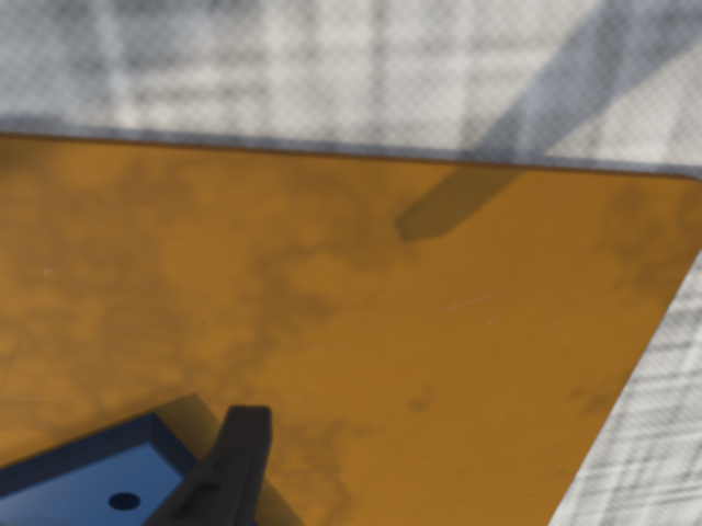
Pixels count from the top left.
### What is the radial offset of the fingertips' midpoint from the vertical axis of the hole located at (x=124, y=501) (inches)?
3.7

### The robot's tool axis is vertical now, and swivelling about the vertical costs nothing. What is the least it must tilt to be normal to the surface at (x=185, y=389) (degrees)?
0

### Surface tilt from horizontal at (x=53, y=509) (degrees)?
0

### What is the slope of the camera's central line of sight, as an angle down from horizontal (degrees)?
53

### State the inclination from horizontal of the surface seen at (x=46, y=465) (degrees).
90

